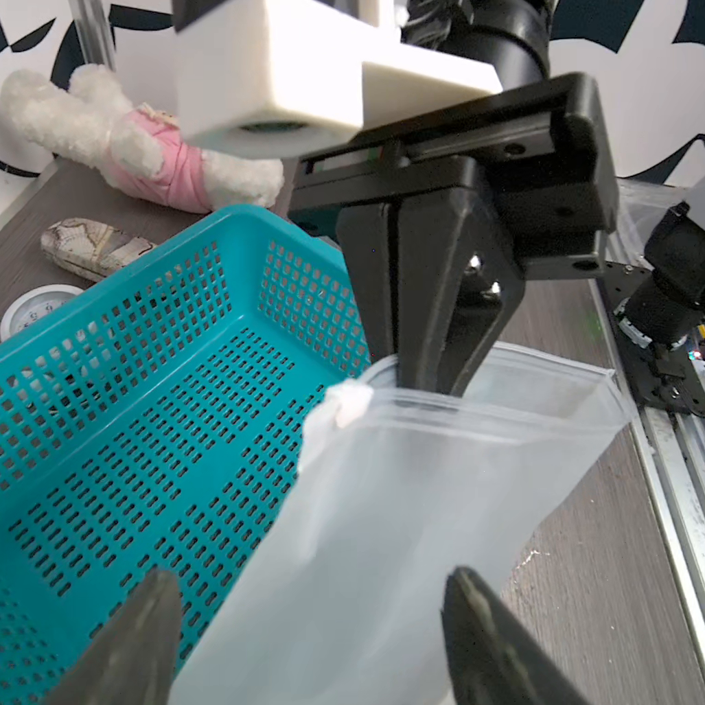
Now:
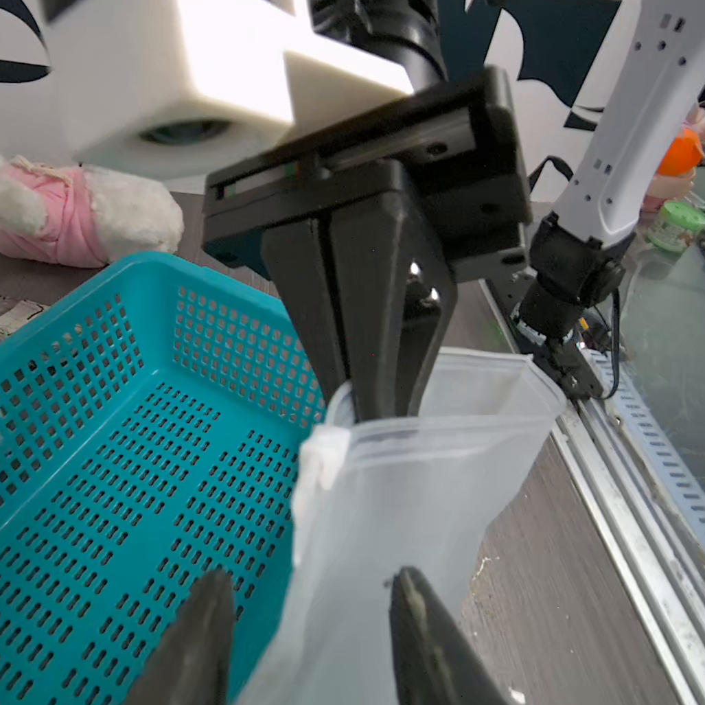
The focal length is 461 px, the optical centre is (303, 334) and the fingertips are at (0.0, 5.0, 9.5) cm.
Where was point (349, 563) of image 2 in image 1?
[363, 511]
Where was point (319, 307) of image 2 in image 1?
[379, 285]
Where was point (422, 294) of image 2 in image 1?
[483, 286]
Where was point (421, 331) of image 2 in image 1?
[479, 321]
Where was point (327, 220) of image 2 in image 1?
[398, 206]
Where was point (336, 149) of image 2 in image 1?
[417, 139]
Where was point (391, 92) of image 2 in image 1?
[474, 91]
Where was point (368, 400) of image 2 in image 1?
[410, 375]
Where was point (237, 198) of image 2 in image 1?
[323, 174]
